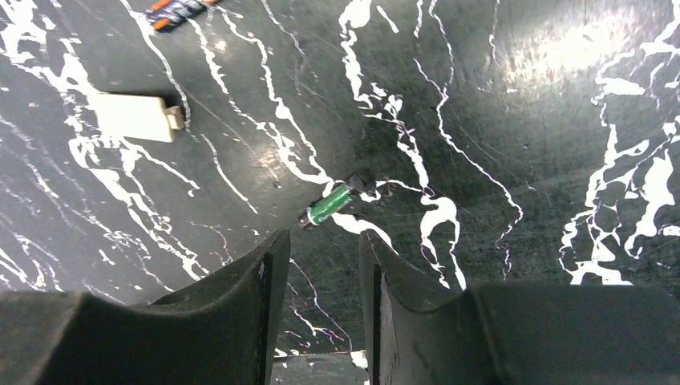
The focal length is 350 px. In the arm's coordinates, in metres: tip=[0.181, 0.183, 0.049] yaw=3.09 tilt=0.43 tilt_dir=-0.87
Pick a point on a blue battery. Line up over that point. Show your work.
Blue battery: pixel (166, 15)
Going straight down, the gripper lands at: (344, 196)
Error right in the image ≈ -0.082 m
Error up in the image ≈ 0.081 m
Image right, in the arm's axes = (cos(yaw), sin(yaw)) = (cos(3.09), sin(3.09)) = (-0.999, 0.052)
Image up, in the arm's axes = (-sin(yaw), cos(yaw)) = (-0.052, -0.999)
Move = error right × image right + error up × image up = -0.082 × (-0.999, 0.052) + 0.081 × (-0.052, -0.999) = (0.078, -0.085) m
Target = tip + move = (0.181, 0.183) + (0.078, -0.085) = (0.259, 0.098) m
Distance to move = √(0.078² + (-0.085)²) = 0.115 m
Lined up before moving (within 0.02 m)? 0.115 ≥ 0.02, so no
